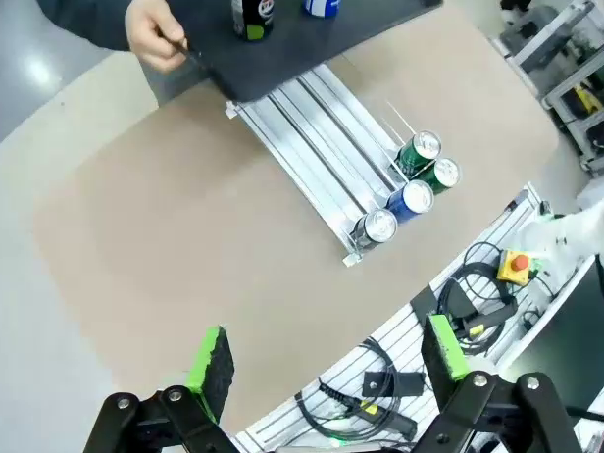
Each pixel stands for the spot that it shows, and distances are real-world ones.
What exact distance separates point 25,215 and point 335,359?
1667mm

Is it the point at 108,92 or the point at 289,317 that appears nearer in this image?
the point at 289,317

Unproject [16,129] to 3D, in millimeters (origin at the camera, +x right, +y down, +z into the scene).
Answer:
(-1578, -542, 1454)

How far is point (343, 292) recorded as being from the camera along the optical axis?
2.076 ft

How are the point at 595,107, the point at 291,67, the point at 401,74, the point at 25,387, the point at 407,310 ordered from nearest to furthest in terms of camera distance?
1. the point at 291,67
2. the point at 401,74
3. the point at 407,310
4. the point at 25,387
5. the point at 595,107

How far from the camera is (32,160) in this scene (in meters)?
1.443

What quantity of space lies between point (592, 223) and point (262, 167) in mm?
741

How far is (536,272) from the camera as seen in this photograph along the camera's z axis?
0.790m

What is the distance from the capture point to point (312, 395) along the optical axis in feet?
2.382

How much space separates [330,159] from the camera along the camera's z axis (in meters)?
0.666

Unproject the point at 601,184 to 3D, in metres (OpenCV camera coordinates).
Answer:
(1.858, -0.267, 1.626)

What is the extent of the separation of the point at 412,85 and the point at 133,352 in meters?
0.790

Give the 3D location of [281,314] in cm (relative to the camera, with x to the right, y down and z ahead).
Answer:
(-3.5, 15.5, 61.4)

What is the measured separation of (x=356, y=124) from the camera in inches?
26.98

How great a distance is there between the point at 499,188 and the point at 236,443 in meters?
0.828

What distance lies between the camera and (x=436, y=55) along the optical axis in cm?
75.3

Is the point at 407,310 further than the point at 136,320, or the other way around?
the point at 407,310

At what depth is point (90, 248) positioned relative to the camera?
59.0 cm

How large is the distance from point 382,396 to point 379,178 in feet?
1.587

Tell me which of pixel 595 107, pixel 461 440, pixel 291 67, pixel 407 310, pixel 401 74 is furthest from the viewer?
pixel 595 107

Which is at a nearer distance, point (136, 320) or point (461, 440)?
point (461, 440)

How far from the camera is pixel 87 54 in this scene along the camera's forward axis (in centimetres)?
158.0

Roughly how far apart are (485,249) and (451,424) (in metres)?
0.881
